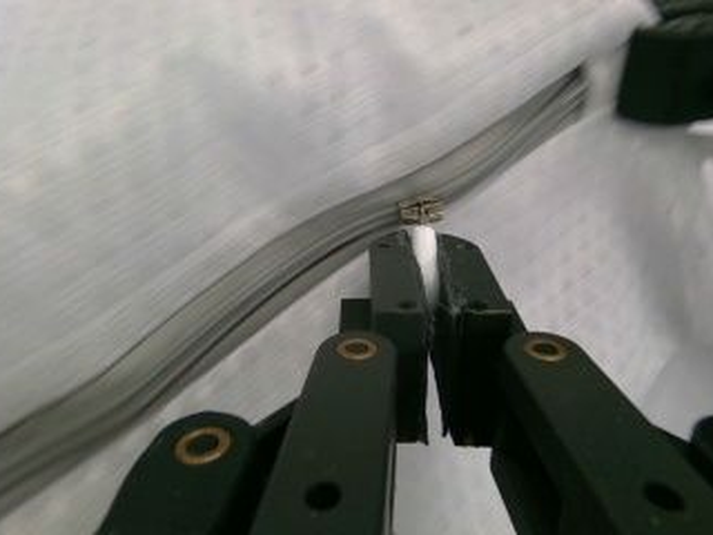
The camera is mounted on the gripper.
What's the range from the camera to point (578, 493)? Tell me briefly.
Point (578, 493) has a depth from the camera of 49mm.
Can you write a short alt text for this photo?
Dark gripper jaws pinch a small white tab beside a grey strip on pale, textured fabric.
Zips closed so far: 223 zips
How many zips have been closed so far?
223 zips
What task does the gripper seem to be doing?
It seems to be moving a zip along its track by gripping the pull tab.
What depth would a depth sensor at the camera report for point (680, 43)? Use a full sentence.
From where the picture was taken, point (680, 43) is about 100mm away.
In terms of depth, which comes first from the camera: point (544, 491) or point (79, 188)? Use a full sentence.
Of point (544, 491) and point (79, 188), the lower depth value goes to point (544, 491).
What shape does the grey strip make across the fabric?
A long, gentle curve
Give the depth of the metal slider near (417, 212) relative to the camera. Tell me briefly.
The camera depth at the metal slider near (417, 212) is 137mm.
